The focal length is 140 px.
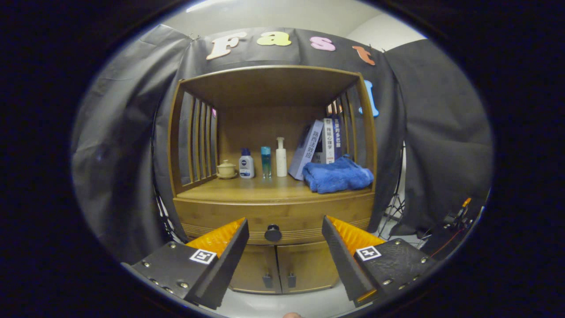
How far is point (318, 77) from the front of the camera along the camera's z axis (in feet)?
1.152

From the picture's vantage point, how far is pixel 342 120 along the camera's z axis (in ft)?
1.570

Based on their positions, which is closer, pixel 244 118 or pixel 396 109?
pixel 244 118

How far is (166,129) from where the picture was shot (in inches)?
21.38

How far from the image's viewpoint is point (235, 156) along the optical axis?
0.645m

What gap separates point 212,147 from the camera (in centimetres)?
60.6

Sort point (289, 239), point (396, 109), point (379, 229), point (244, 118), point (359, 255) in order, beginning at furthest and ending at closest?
point (379, 229) > point (396, 109) > point (244, 118) > point (289, 239) > point (359, 255)

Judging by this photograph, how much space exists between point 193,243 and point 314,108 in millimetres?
719

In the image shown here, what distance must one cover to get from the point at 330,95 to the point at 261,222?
0.550m

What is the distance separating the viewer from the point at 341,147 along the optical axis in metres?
0.499

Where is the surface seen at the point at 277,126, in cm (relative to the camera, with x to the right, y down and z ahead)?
(-3.7, -20.5, 64.5)

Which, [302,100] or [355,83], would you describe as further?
[302,100]

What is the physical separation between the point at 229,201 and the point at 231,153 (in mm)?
384

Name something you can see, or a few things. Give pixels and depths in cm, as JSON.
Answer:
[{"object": "folded blue towel", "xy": [337, 176], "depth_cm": 32.8}, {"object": "drawer", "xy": [220, 216], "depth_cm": 30.0}, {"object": "saucer", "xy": [227, 177], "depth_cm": 55.1}, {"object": "wooden cabinet", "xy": [275, 180], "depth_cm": 52.0}, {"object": "dark cap", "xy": [245, 152], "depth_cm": 56.4}, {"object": "white pump bottle", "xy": [281, 157], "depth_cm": 59.6}]

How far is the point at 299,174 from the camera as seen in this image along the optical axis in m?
0.500

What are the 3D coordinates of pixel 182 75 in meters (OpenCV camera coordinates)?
(-0.644, -0.640, 0.540)

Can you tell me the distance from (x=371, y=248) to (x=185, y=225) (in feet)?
1.376

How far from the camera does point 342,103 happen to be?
461mm
